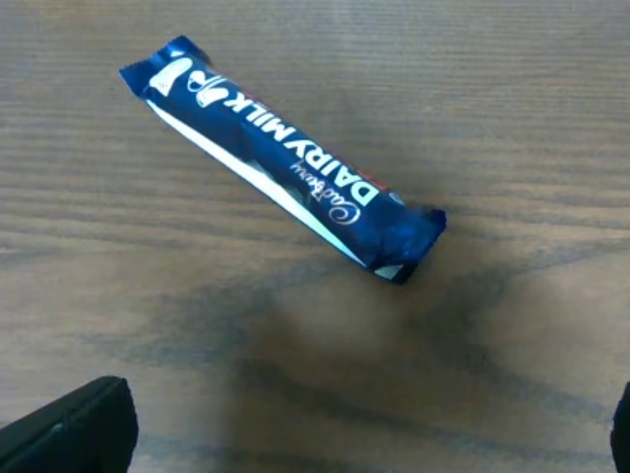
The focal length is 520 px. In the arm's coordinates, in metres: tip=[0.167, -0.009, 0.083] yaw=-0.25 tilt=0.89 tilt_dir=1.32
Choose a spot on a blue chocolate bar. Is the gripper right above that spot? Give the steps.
Blue chocolate bar: at (383, 230)
Going straight down, the gripper lands at: (365, 435)
Offset right in the picture ≈ 0.005 m
Offset up in the picture ≈ 0.068 m
Picture right, in the arm's axes = (cos(yaw), sin(yaw)) = (cos(-0.25), sin(-0.25)) = (0.969, -0.247)
Picture up, in the arm's axes = (-sin(yaw), cos(yaw)) = (0.247, 0.969)
Move = offset right × picture right + offset up × picture up = 0.005 × (0.969, -0.247) + 0.068 × (0.247, 0.969) = (0.022, 0.065) m
Goal = tip + move = (0.167, -0.009) + (0.022, 0.065) = (0.189, 0.056) m
Length of the move = √(0.022² + 0.065²) = 0.069 m
Lined up (within 0.02 m)? 0.069 ≥ 0.02, so no
